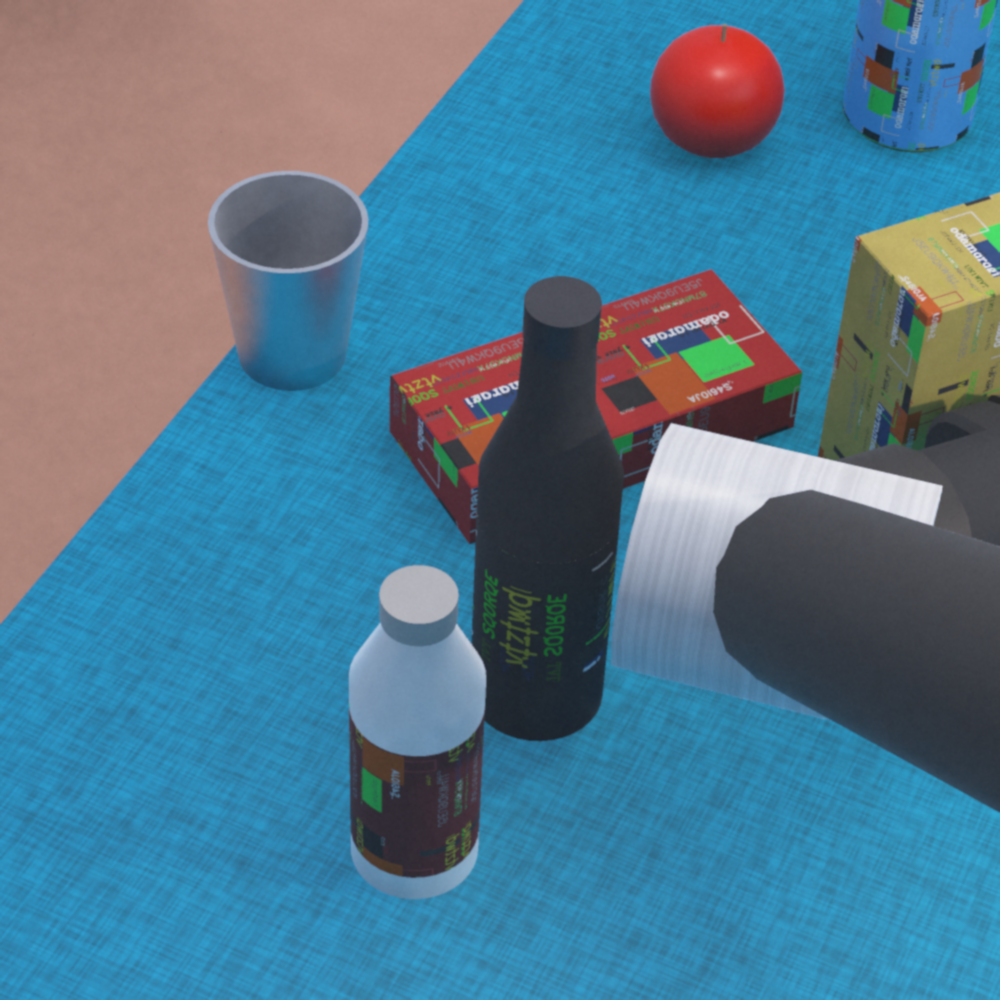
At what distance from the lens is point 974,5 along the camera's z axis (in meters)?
1.371

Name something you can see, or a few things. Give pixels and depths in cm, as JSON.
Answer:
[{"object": "cup", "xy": [297, 304], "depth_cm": 123.6}]

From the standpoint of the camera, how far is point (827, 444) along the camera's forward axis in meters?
1.223

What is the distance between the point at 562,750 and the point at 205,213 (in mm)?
1756

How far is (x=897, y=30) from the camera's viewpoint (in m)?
1.384

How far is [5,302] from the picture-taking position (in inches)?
105.89

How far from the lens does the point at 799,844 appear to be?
110.1cm

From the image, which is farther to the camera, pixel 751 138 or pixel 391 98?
pixel 391 98

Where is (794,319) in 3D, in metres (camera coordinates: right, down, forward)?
(0.153, -0.094, 1.338)

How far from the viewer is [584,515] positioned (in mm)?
1039

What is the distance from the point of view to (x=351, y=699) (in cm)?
101.1

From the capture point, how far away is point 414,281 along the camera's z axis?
4.426 feet

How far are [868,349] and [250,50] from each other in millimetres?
1964

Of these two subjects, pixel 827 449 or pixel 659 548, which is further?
pixel 827 449

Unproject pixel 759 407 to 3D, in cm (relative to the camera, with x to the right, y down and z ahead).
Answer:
(12.6, -4.5, 125.6)

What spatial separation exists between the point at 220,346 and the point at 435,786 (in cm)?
167.4

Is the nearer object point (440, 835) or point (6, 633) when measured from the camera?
point (440, 835)

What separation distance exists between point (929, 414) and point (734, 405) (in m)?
0.123
